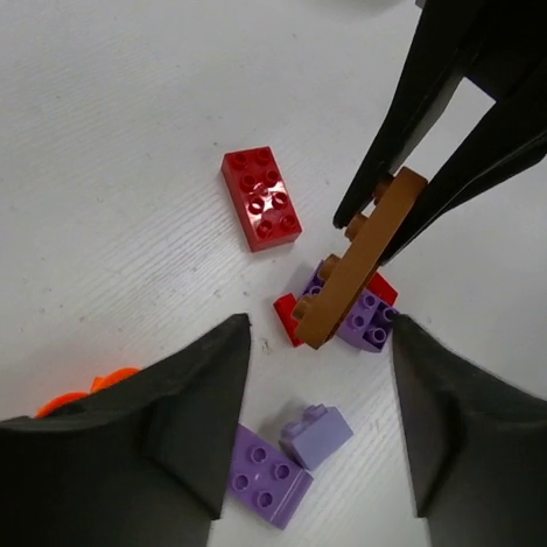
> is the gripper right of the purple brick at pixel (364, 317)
no
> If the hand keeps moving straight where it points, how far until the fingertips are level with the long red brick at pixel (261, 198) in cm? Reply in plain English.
13.6 centimeters or so.
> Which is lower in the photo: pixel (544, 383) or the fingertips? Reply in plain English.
Pixel (544, 383) is lower in the photo.
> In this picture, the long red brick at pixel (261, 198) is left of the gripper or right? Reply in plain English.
I'm going with left.
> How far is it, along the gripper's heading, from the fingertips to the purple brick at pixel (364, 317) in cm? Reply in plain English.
About 7.8 centimeters, forward only.
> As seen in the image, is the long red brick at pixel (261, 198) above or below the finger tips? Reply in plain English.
In the image, the long red brick at pixel (261, 198) is above the finger tips.
